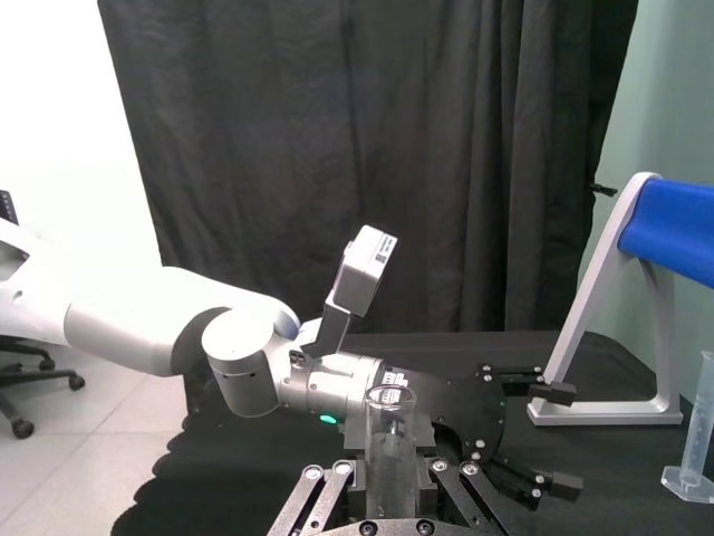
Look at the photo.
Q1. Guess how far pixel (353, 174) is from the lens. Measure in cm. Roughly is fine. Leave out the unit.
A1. 116

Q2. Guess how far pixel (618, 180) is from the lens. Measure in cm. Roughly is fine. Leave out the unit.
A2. 114

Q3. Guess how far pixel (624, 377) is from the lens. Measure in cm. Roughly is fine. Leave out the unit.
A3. 57

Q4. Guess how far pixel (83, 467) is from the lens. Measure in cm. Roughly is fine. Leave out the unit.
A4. 146

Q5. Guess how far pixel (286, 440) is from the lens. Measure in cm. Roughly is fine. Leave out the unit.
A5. 48

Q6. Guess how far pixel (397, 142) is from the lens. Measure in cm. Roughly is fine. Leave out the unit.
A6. 111

